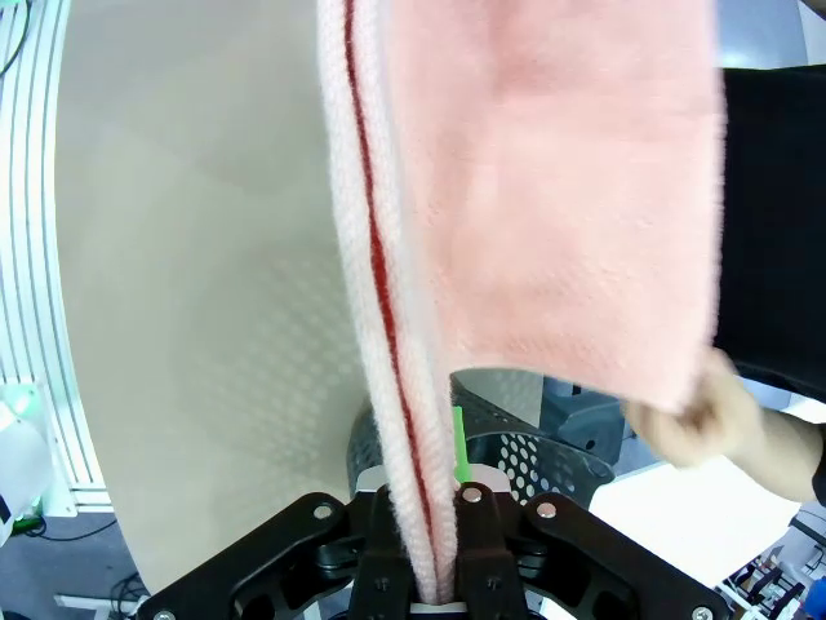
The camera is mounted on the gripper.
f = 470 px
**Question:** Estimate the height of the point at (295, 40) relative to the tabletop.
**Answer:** Its height is 0.0 in.

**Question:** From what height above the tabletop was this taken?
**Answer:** It's 20.0 in up.

